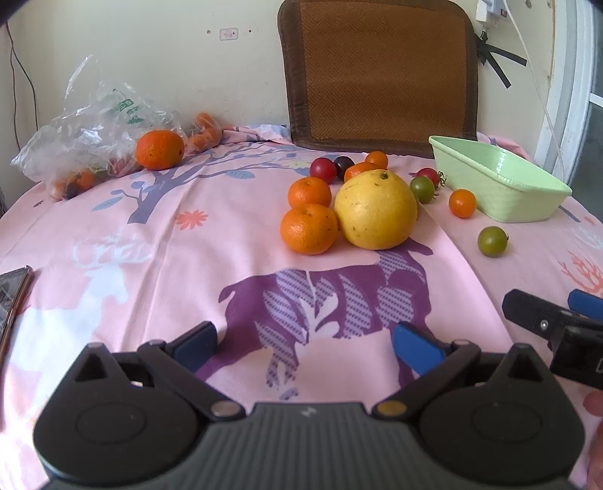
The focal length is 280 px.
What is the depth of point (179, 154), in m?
0.358
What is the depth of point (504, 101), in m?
0.451
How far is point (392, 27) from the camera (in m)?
0.359
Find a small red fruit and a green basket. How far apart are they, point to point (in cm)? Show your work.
Small red fruit: pixel (323, 169), depth ≈ 29.0 cm
Green basket: pixel (511, 189), depth ≈ 21.7 cm
Difference in the image plane ≈ 18.5 cm
Depth difference = 29.0 - 21.7 = 7.3 cm
Total distance = sqrt(difference in the image plane^2 + depth difference^2) = sqrt(18.5^2 + 7.3^2) = 19.9 cm
